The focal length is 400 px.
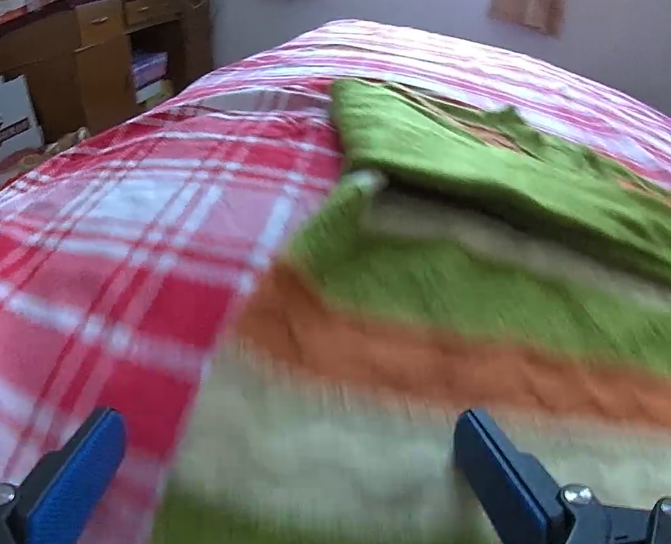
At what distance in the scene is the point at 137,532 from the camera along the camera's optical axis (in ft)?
0.269

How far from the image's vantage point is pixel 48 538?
0.051 metres

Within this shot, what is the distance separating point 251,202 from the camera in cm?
19.1

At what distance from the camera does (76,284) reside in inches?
5.58

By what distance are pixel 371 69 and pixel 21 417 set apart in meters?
0.494

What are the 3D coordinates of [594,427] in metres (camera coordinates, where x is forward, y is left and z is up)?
(0.113, -0.096, -0.053)

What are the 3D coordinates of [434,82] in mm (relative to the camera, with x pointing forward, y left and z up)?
(451, -130, 239)

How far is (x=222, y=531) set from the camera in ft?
0.275

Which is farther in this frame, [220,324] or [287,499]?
[220,324]

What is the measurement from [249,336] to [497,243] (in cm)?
12.9

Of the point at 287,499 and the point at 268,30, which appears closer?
the point at 287,499

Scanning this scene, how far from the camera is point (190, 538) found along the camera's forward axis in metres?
0.081

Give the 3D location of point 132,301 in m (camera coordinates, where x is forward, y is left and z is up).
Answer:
(0.139, 0.078, -0.011)

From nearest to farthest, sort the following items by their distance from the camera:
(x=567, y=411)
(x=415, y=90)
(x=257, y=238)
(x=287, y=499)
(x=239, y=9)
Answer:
(x=287, y=499), (x=567, y=411), (x=257, y=238), (x=415, y=90), (x=239, y=9)

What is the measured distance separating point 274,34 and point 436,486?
7.618 ft

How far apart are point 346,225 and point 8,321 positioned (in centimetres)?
14.9

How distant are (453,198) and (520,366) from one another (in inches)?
3.86

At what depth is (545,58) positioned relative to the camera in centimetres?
171.3

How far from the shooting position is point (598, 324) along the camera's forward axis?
0.498 ft

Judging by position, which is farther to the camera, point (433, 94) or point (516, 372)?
point (433, 94)

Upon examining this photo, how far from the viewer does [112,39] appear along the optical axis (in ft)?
3.812

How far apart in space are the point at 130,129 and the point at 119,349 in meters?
0.231

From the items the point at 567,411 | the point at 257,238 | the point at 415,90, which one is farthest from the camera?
the point at 415,90
